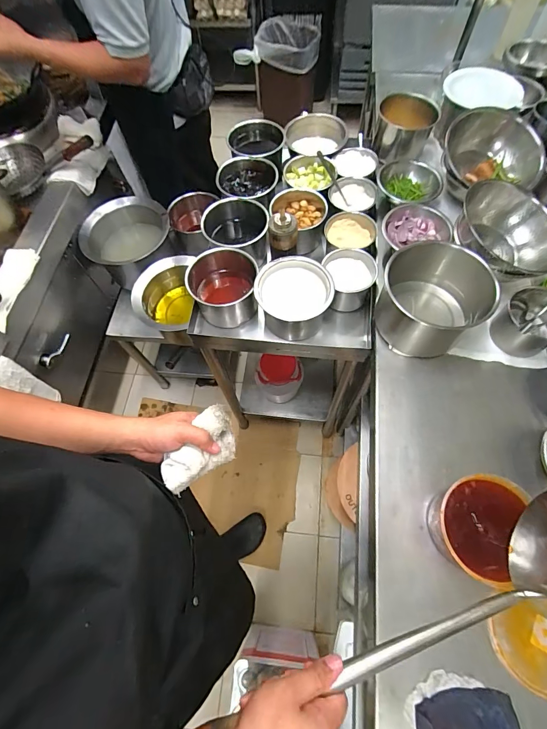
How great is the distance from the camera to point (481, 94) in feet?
2.690

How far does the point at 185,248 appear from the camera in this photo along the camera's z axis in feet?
3.857

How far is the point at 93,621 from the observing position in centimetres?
22.2

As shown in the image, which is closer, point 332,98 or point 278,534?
point 278,534

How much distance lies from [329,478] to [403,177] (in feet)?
3.074

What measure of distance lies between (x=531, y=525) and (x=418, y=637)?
219 millimetres

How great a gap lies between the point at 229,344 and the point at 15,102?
102.5 cm

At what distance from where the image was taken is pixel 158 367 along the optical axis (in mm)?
1413

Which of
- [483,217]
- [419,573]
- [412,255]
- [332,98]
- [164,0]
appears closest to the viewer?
[419,573]

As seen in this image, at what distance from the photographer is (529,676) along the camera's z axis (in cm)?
46.3

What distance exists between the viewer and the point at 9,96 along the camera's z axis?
1.018 m

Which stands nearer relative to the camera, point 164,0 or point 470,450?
point 470,450

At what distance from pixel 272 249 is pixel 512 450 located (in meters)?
0.592

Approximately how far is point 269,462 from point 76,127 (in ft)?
4.162

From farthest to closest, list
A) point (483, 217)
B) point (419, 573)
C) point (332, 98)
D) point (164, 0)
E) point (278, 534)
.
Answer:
point (332, 98), point (278, 534), point (164, 0), point (483, 217), point (419, 573)

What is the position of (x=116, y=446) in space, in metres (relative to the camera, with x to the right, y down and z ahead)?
(-0.213, 0.111, 0.469)

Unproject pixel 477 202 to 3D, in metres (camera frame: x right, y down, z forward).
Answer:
(0.413, -0.328, 0.697)

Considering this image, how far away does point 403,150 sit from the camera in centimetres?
89.6

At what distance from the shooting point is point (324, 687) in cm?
33.7

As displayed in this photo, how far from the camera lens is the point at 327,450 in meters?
1.358

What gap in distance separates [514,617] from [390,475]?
0.243m

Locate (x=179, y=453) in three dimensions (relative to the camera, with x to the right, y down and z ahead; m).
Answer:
(-0.131, 0.124, 0.479)

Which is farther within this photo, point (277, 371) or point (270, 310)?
point (277, 371)
